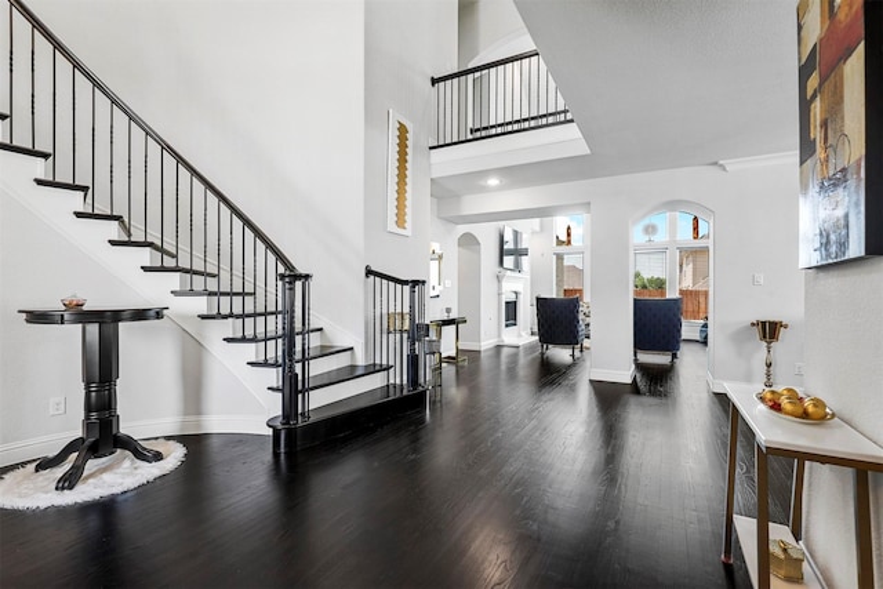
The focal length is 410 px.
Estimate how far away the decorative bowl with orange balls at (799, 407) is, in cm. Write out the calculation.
Edge pixels: (759, 391), (831, 420)
Actual size ≈ 25.2 cm
Apparent size = √((831 − 759)² + (420 − 391)²) = 78 px
Distance from the camera = focal length × actual size / apparent size = 410 × 25.2 / 78 = 132.5 cm
